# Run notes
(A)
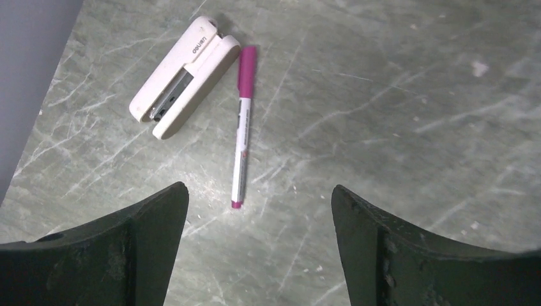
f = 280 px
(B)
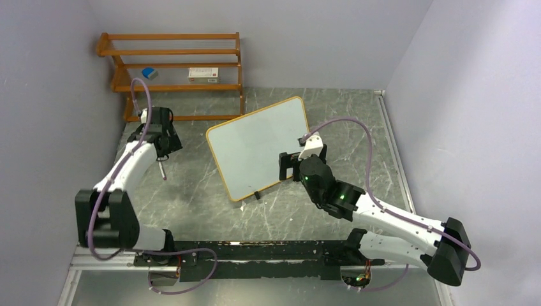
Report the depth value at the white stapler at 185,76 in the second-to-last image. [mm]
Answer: ~224 mm
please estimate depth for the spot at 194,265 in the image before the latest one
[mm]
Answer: ~277 mm
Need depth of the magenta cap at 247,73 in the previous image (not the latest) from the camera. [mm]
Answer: ~232 mm
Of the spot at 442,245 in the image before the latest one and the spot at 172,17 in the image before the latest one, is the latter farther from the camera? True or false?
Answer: true
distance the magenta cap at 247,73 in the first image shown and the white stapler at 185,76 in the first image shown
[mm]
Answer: ~51 mm
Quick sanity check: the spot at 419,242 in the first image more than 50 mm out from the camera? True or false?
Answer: true
